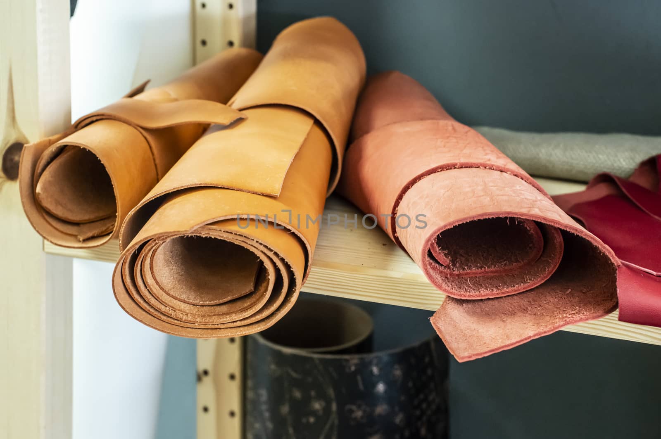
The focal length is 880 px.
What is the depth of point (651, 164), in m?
0.965
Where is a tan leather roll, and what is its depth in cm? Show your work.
Location: (237, 184)
Opposite edges: (163, 330), (345, 28)
Size in the image = sqrt((345 - 163)^2 + (330 - 28)^2) = 353 px
Physical size: about 29.4 cm
Distance = focal length * physical size / size in the image = 880 * 29.4 / 353 = 73.3 cm
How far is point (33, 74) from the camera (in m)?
0.841
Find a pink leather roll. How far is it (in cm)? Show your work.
Location: (471, 223)
Opposite edges: (358, 104), (568, 324)
Size in the image = sqrt((568 - 358)^2 + (324 - 104)^2) = 304 px
Physical size: about 25.6 cm
Distance = focal length * physical size / size in the image = 880 * 25.6 / 304 = 74.1 cm
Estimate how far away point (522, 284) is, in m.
0.728
